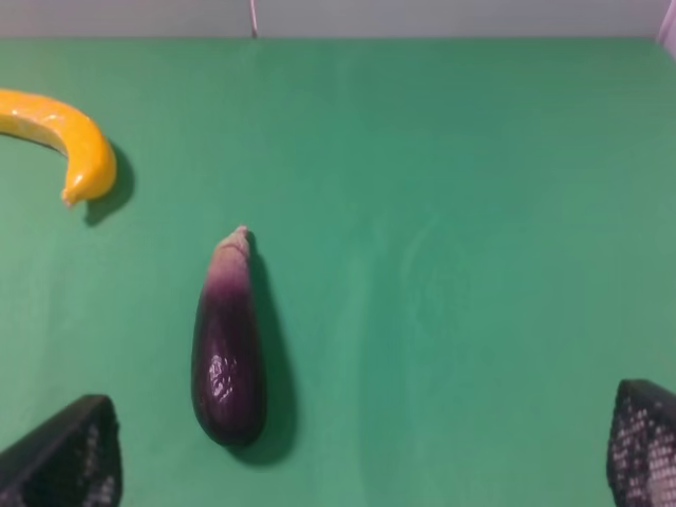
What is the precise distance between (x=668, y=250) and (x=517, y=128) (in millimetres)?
163

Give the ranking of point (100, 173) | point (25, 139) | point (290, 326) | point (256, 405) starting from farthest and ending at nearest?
point (25, 139) > point (100, 173) > point (290, 326) > point (256, 405)

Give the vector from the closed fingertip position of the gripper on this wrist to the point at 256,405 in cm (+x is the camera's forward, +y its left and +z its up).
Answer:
(23.3, 4.9, -5.0)

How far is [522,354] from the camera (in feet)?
1.353

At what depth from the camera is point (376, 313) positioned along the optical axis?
1.409ft

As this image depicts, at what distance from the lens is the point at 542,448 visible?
37.1 cm

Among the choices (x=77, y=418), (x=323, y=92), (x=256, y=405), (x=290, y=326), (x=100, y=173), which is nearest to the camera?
(x=77, y=418)

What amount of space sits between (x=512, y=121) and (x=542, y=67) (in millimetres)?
95

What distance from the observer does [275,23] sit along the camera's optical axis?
0.618m

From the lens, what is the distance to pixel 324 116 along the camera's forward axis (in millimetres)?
564

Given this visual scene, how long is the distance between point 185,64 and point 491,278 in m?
0.356

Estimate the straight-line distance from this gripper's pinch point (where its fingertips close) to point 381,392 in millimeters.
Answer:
278

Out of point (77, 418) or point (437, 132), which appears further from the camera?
point (437, 132)

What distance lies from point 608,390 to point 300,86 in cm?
36.9

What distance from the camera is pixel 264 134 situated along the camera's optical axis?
546 millimetres

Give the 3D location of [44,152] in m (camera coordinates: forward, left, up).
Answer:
(0.523, 0.236, 0.086)

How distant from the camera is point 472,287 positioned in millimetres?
446

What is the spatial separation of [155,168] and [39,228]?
0.099 meters

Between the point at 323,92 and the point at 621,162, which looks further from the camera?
the point at 323,92

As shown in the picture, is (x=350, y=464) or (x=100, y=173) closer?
(x=350, y=464)

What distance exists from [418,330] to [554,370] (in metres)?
0.088

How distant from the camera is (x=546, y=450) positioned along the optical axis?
37.1 centimetres

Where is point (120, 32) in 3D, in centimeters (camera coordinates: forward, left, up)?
(61.8, 20.6, 21.8)

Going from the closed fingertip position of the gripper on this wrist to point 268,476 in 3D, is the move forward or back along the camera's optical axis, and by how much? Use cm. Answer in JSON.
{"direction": "forward", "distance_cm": 23.6}

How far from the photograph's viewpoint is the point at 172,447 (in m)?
0.366

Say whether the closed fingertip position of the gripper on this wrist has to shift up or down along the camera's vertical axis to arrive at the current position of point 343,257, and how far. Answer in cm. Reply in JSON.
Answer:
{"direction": "up", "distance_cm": 3.2}

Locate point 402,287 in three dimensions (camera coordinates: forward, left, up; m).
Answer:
(0.444, -0.047, -0.020)
